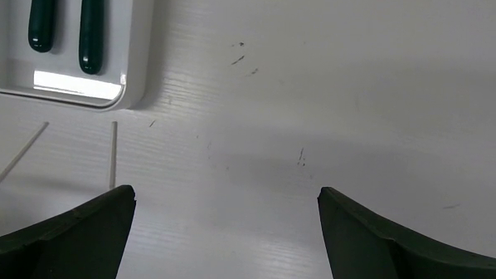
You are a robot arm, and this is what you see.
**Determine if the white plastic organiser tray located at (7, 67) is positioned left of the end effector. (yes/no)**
Yes.

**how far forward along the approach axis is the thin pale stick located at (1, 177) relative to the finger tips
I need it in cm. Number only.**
7

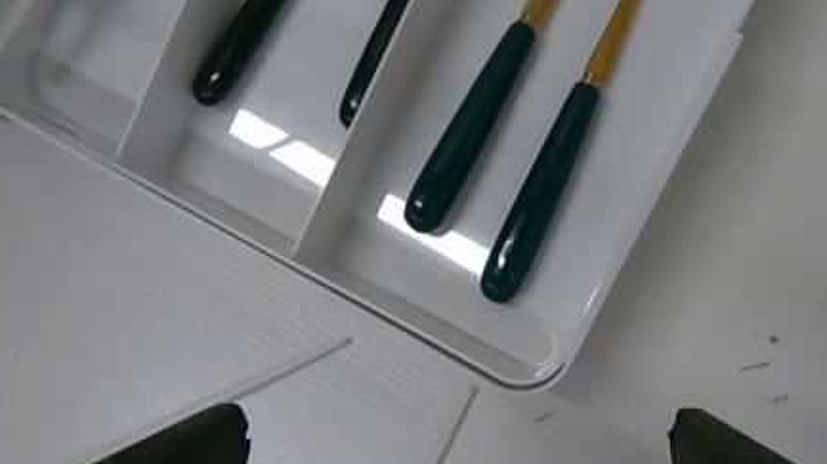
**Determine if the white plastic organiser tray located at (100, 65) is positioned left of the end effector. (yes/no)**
Yes.

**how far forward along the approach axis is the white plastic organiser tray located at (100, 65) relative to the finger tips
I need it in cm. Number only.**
20

